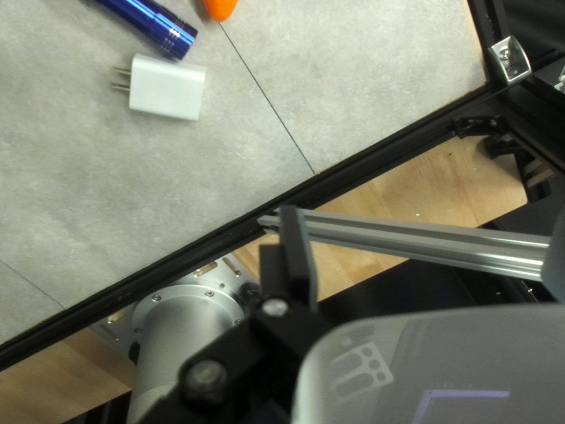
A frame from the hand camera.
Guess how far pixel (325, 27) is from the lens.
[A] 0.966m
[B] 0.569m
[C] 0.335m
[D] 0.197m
C
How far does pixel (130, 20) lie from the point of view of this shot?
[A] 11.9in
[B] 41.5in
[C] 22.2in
A
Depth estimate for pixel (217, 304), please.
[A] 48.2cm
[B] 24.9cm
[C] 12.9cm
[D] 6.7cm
A
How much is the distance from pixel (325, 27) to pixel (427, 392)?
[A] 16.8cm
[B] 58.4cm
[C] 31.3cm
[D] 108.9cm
C
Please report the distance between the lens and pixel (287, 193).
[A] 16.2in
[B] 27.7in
A
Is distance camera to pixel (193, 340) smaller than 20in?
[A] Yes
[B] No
A
